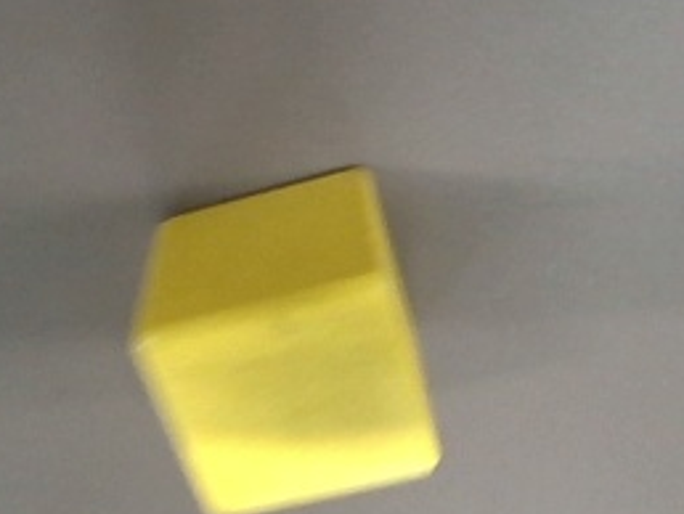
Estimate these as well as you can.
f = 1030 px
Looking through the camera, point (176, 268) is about 209 mm away.
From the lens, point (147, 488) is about 270 mm away.
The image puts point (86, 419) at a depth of 258 mm.
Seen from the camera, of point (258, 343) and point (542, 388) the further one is point (542, 388).
